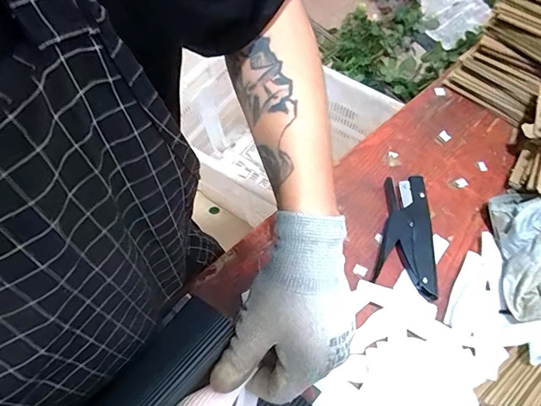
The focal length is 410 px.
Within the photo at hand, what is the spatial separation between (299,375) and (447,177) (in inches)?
15.17

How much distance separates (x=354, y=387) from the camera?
0.40 metres

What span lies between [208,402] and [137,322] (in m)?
0.07

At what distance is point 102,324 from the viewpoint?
0.25 meters

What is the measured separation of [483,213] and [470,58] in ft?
0.77

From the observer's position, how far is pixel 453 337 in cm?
42.2

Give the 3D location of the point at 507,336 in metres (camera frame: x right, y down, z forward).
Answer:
(0.253, 0.142, 0.416)

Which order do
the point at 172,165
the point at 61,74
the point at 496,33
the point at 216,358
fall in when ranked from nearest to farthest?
the point at 61,74 < the point at 172,165 < the point at 216,358 < the point at 496,33

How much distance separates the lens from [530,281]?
42.2 centimetres

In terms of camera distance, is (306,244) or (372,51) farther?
(372,51)

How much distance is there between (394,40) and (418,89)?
0.37 metres

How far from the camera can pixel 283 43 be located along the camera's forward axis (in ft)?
1.00

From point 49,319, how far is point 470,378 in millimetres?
391

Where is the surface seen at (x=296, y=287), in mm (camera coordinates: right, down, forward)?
(17, 54, 259)

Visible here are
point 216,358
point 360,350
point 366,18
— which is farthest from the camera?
point 366,18

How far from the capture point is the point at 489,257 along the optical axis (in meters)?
0.47

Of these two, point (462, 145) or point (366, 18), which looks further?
point (366, 18)

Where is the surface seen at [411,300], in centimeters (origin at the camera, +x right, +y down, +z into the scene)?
(15.8, 10.9, 44.4)

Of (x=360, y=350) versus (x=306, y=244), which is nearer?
(x=306, y=244)

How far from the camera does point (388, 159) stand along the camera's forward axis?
1.816ft

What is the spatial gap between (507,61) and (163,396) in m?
0.58

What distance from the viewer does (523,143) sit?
21.05 inches

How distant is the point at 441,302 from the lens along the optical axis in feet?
1.51
